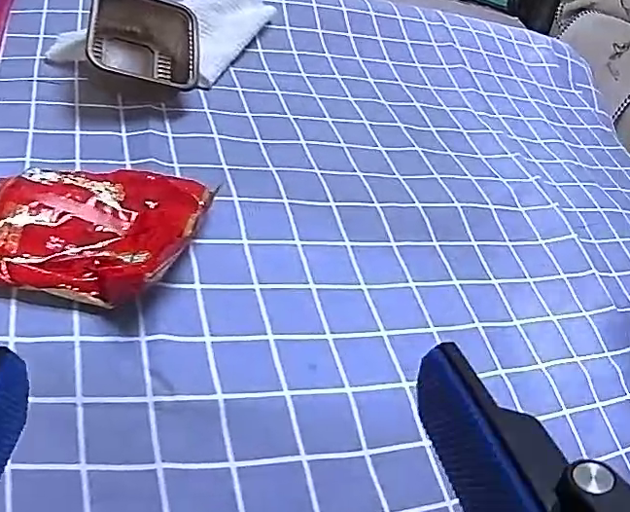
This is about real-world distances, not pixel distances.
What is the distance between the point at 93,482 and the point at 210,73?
0.875 ft

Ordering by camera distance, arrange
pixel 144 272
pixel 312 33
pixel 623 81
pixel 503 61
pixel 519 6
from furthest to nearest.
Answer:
pixel 519 6, pixel 623 81, pixel 503 61, pixel 312 33, pixel 144 272

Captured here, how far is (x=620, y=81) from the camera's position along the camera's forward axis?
1.651m

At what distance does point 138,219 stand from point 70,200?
0.032 m

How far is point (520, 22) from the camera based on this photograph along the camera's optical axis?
94.48 inches

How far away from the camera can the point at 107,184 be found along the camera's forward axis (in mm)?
256

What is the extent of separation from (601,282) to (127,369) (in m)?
0.271

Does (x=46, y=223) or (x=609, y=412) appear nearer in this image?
(x=46, y=223)

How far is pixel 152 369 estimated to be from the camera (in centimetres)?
21.6

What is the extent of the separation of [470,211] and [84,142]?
0.219 meters

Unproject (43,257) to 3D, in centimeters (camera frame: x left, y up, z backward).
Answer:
(10.8, -0.2, -22.3)

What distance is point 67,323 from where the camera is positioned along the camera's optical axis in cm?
21.8

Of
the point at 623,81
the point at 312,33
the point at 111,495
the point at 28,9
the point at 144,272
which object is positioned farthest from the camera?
the point at 623,81

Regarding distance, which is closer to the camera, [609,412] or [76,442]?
[76,442]

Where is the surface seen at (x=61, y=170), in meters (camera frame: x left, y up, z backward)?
(0.114, 0.038, -0.253)

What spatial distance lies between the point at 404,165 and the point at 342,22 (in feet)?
0.547

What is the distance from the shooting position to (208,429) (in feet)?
0.675

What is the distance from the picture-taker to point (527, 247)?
0.334 m

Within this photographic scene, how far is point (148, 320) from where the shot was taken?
23.1cm

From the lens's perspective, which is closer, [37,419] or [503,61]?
[37,419]

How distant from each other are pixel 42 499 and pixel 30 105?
226mm

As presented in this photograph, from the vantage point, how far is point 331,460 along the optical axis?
0.693ft

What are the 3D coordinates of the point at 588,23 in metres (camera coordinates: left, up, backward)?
(-1.016, 0.793, -1.883)
